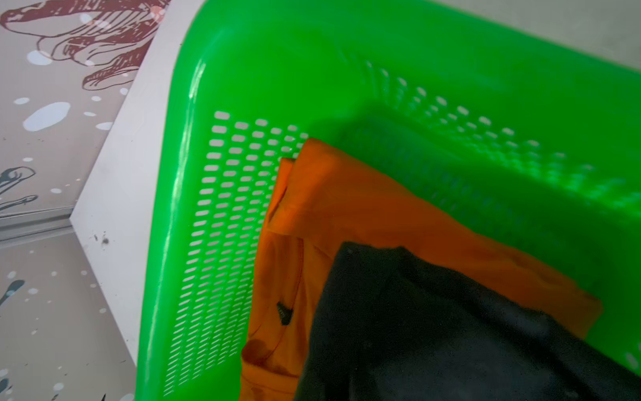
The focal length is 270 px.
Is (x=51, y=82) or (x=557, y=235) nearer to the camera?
(x=557, y=235)

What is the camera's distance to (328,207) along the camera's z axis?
159 millimetres

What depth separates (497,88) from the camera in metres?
0.07

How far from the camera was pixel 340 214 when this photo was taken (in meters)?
0.16

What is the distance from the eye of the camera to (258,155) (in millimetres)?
161

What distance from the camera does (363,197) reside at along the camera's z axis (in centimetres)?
15.1

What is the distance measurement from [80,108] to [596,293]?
534 mm

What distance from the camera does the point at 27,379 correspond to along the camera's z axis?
43.3cm

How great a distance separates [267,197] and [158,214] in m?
0.06

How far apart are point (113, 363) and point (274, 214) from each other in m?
0.55

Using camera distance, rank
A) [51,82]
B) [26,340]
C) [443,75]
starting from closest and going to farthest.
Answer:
[443,75], [51,82], [26,340]

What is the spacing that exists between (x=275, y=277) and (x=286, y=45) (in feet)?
0.50

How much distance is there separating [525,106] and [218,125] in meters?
0.12

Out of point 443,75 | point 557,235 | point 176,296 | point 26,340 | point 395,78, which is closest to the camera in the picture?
point 443,75

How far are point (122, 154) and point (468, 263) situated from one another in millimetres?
428

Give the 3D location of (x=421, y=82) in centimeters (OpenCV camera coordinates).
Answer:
(3.5, -3.7, 9.0)

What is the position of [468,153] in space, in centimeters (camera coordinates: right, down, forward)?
(7.9, -2.3, 13.9)

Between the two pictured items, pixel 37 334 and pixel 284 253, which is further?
pixel 37 334

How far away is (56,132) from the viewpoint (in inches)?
15.08

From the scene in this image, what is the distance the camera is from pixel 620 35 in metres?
0.12

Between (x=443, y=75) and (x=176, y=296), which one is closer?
(x=443, y=75)

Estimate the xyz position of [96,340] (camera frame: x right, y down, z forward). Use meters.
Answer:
(-0.410, 0.240, 0.505)

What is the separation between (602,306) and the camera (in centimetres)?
11.9
